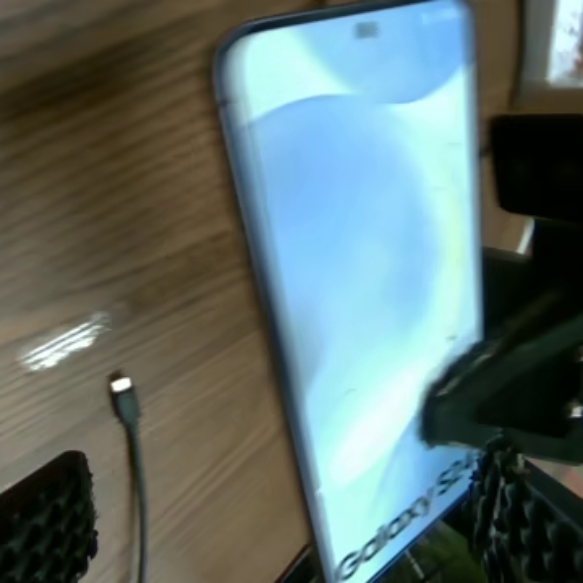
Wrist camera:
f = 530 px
[INFO] the phone fingertip range: 8.0 centimetres
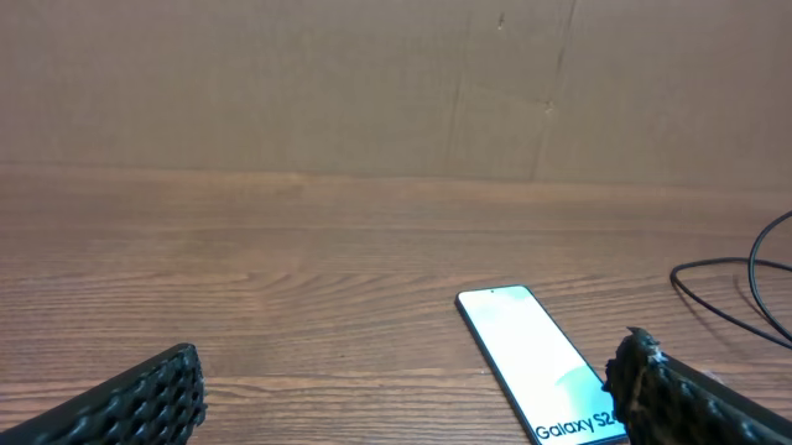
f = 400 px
[INFO] the phone fingertip range: 24.4 centimetres
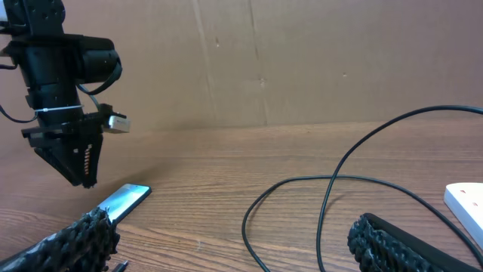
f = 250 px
[INFO] the phone fingertip range: 41.1 centimetres
